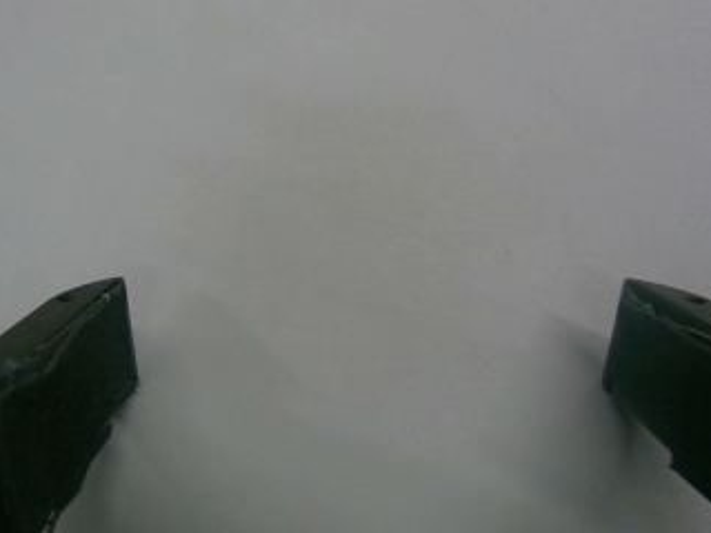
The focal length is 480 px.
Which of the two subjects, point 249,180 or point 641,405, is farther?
point 249,180

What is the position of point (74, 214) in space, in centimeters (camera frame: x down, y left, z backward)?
(-1.3, 7.2, -11.9)

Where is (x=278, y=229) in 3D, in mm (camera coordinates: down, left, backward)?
(-9, 19, -121)

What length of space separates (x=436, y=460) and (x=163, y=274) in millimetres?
76

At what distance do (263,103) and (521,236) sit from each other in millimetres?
77

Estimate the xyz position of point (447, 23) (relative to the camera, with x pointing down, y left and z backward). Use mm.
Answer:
(-75, -28, -150)

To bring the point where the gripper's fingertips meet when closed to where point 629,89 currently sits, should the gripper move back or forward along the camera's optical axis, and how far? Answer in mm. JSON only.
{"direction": "forward", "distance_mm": 28}

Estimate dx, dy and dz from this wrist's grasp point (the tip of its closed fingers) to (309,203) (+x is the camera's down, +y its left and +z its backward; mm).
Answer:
(-23, 14, -11)

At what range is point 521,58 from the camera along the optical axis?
14.5 cm

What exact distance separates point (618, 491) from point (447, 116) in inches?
3.84

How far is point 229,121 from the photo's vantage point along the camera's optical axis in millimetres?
131

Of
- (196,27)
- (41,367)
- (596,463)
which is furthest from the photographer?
(196,27)

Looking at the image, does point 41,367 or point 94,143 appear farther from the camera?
point 94,143

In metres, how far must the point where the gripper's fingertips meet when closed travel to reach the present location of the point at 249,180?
0.043

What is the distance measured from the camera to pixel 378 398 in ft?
0.350

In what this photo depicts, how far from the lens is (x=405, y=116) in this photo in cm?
13.4

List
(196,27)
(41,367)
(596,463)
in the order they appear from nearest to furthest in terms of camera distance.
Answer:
(41,367) → (596,463) → (196,27)

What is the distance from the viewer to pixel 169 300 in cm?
11.2

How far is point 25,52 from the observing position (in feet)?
0.454

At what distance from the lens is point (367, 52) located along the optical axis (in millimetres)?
143

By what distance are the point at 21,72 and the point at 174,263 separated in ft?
0.265

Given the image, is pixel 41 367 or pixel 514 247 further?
pixel 514 247

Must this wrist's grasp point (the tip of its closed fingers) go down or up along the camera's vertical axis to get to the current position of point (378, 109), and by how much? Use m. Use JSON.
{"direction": "up", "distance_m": 0.050}

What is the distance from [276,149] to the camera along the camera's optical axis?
126 millimetres

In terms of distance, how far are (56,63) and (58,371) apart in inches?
4.47

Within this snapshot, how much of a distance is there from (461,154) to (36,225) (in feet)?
0.363

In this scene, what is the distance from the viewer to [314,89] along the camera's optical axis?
0.449 ft
